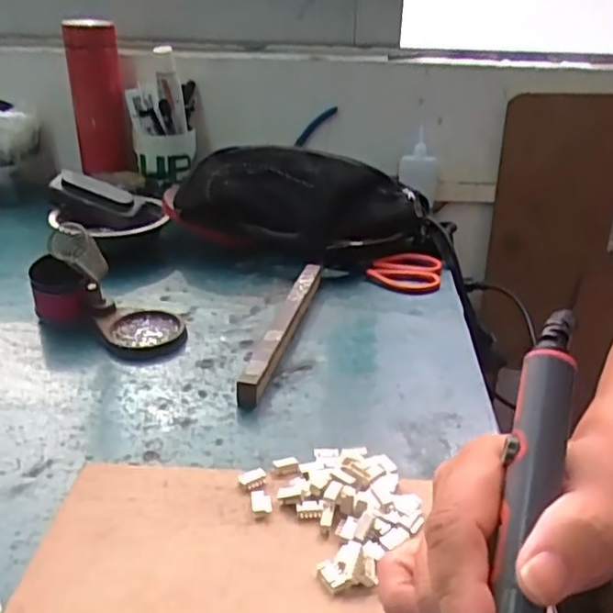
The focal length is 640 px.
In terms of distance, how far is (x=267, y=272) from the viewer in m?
0.652

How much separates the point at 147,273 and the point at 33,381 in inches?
7.54

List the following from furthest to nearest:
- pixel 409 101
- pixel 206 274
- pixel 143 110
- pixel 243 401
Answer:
pixel 409 101
pixel 143 110
pixel 206 274
pixel 243 401

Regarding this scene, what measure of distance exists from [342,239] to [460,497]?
0.474 m

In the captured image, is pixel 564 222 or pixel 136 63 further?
pixel 564 222

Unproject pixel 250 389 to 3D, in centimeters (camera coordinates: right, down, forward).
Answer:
(-4.0, 6.0, 46.5)

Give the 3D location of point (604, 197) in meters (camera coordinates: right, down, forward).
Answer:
(0.380, -0.139, 0.823)

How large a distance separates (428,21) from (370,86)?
140mm

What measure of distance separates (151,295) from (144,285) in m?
0.022

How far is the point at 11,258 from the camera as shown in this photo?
2.137ft

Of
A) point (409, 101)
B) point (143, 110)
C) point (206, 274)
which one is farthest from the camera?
point (409, 101)

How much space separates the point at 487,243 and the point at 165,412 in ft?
1.778

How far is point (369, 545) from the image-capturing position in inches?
13.65

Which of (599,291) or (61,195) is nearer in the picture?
(61,195)

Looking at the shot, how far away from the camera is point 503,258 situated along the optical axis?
858mm

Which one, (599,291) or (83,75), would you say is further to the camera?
(599,291)

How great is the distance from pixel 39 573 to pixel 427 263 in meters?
0.452

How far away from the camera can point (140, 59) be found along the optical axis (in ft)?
2.306

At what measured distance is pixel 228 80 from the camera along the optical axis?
683mm

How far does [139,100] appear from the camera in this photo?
71.4 centimetres

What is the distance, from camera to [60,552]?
345mm

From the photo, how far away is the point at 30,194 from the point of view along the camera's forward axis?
0.788 metres

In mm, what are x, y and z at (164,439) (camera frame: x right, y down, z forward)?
(-96, 90, 436)
